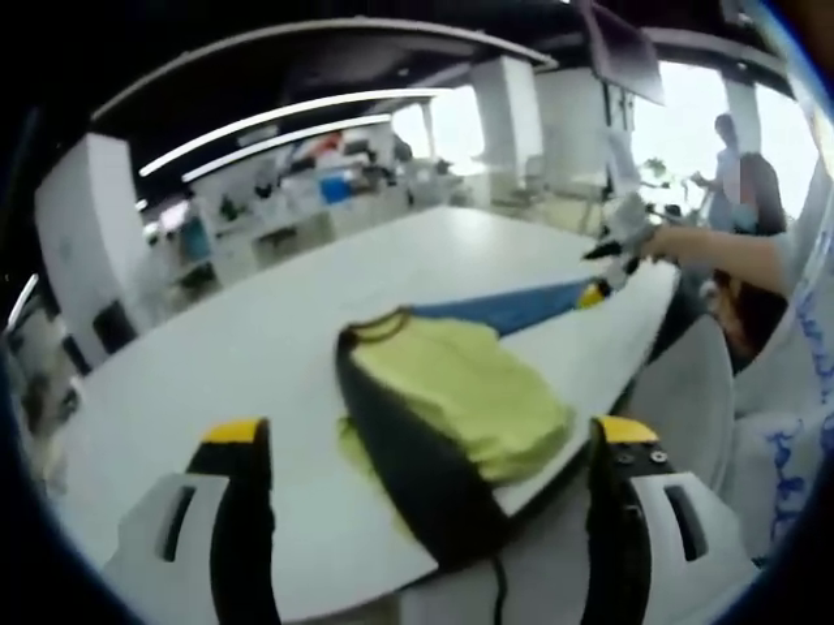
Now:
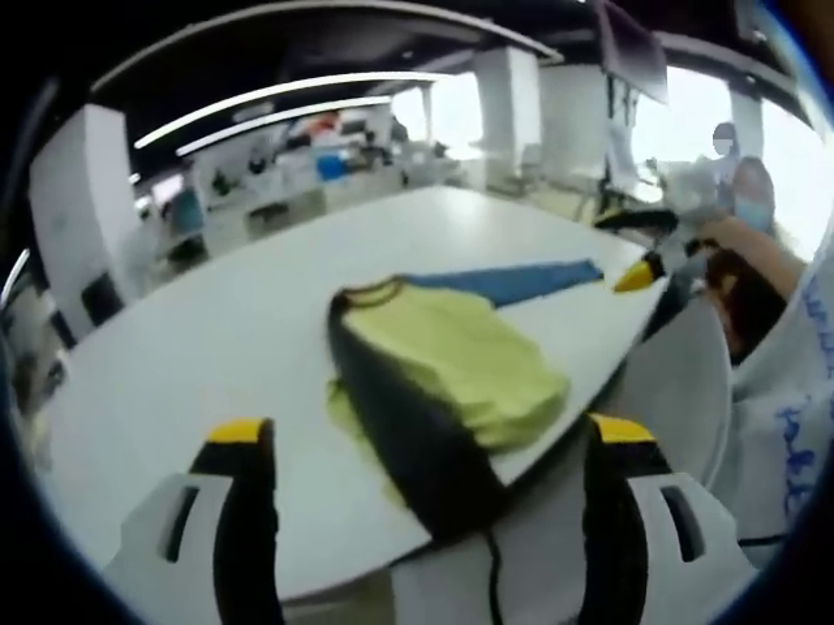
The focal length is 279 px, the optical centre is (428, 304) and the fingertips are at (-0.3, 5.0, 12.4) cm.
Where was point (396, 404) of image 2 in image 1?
[402, 438]
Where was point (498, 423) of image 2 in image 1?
[501, 458]
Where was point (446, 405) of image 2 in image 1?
[451, 441]
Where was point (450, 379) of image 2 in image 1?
[455, 415]
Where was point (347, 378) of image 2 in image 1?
[355, 414]
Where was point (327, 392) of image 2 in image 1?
[338, 429]
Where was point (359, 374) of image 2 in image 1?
[366, 410]
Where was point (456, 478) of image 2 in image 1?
[461, 510]
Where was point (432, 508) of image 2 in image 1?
[437, 537]
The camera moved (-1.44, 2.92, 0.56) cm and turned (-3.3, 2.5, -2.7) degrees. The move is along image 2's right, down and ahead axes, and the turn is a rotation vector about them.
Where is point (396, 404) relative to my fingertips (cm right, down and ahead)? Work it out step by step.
In image 1: (402, 438)
Lens distortion: too large to triangulate
Depth ≈ 29.8 cm
Right of the camera ≈ -3.5 cm
Down from the camera ≈ 11.2 cm
From the fingertips = (right, down, depth) - fingertips = (-3.5, 11.2, 29.8) - (-0.3, 5.0, 12.4) = (-3.2, 6.2, 17.4) cm
Would the fingertips close on that exact spot? no
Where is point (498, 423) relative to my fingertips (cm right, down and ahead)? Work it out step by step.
In image 1: (501, 458)
Lens distortion: too large to triangulate
Depth ≈ 26.7 cm
Right of the camera ≈ 7.4 cm
Down from the camera ≈ 12.5 cm
From the fingertips = (right, down, depth) - fingertips = (7.4, 12.5, 26.7) - (-0.3, 5.0, 12.4) = (7.7, 7.5, 14.3) cm
Would the fingertips close on that exact spot? no
